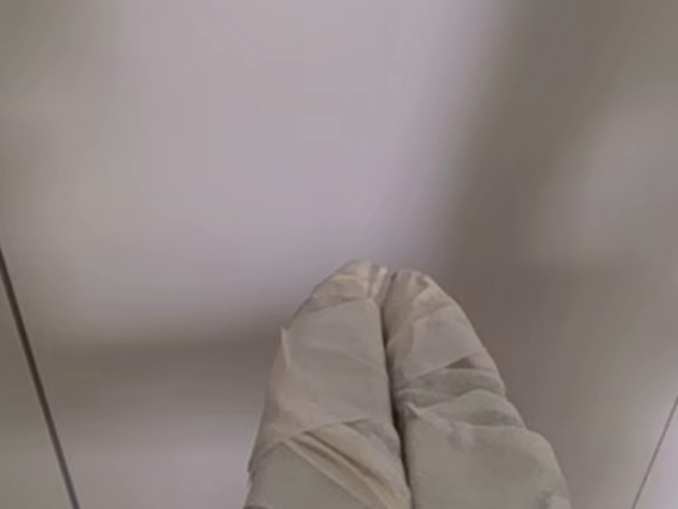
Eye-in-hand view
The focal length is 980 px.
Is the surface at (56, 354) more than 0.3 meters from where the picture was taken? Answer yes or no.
yes
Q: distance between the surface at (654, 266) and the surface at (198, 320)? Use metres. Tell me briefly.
Looks like 0.293 meters.
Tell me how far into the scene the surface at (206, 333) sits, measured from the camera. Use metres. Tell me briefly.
Somewhere near 0.606 meters.
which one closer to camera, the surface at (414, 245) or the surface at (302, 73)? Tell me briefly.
The surface at (302, 73), by the look of it.
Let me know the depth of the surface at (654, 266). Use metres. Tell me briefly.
Estimated at 0.643 meters.
